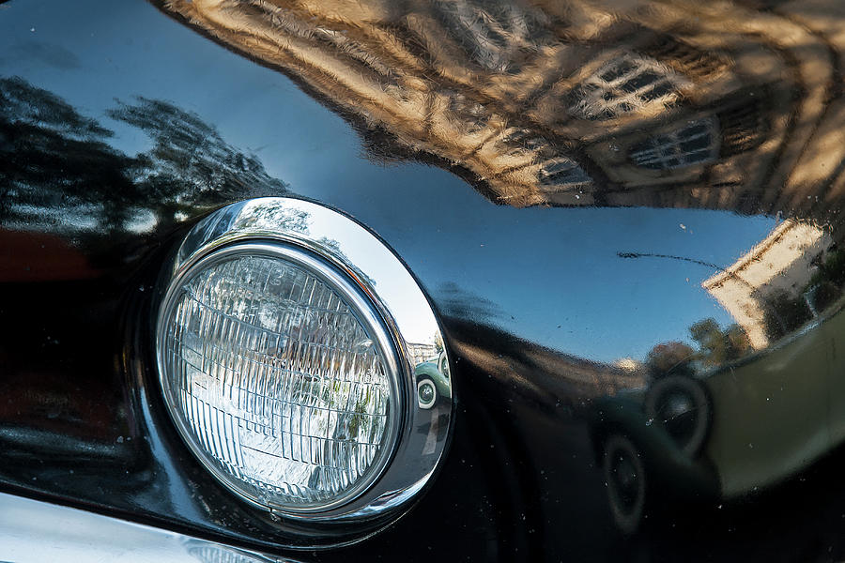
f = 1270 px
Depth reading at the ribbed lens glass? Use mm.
Approx. 750 millimetres.
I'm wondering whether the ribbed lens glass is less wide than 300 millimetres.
Yes.
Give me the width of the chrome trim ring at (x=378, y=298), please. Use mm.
Approx. 187 millimetres.
